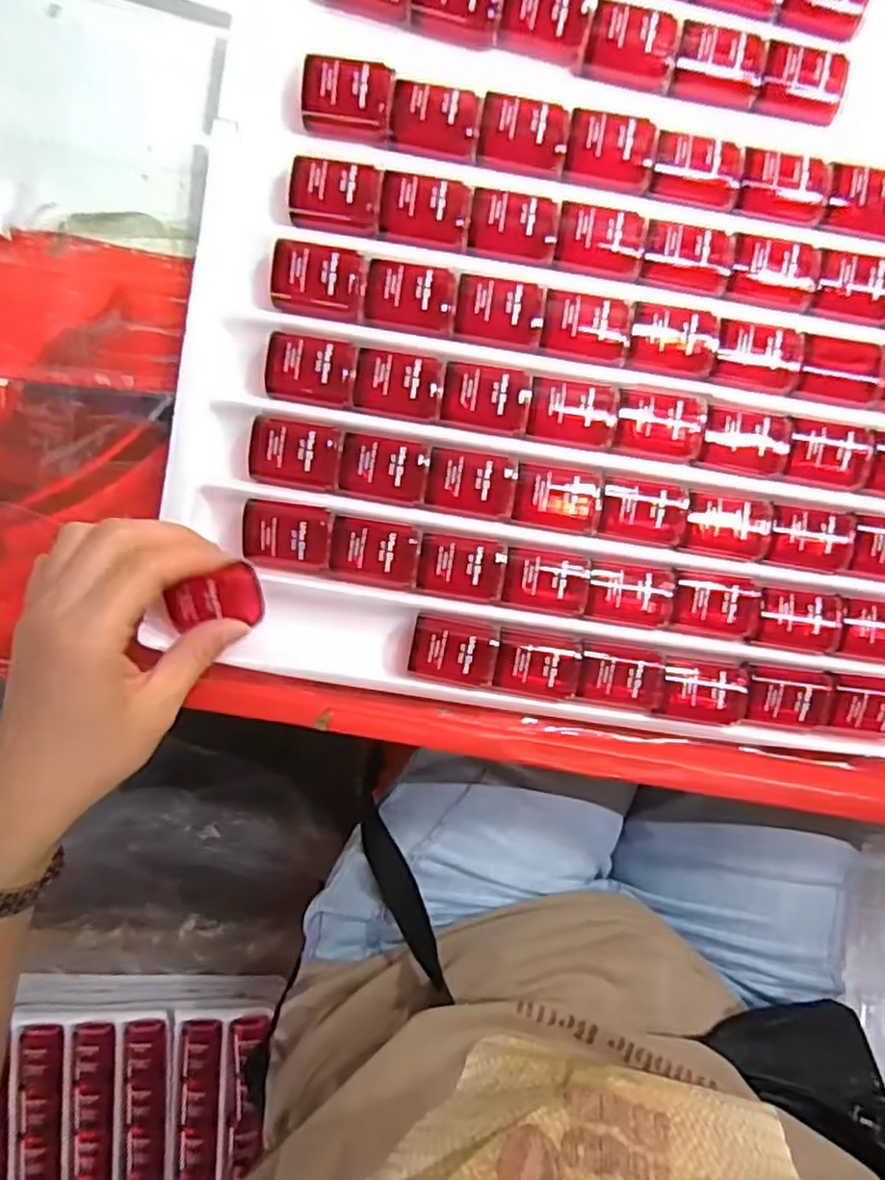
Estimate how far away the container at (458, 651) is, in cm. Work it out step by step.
Edges: (410, 644), (496, 660)
True size ~ 4.4 cm
Apparent size = sqrt((496 - 410)**2 + (660 - 644)**2) = 87 px
Focal length ~ 680 px
Distance = focal length * true size / apparent size = 680 * 4.4 / 87 = 34.4 cm
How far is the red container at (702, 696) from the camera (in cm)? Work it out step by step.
Edges: (660, 693), (748, 693)
True size ~ 4.5 cm
Apparent size = 748 - 660 = 88 px
Distance = focal length * true size / apparent size = 680 * 4.5 / 88 = 34.8 cm
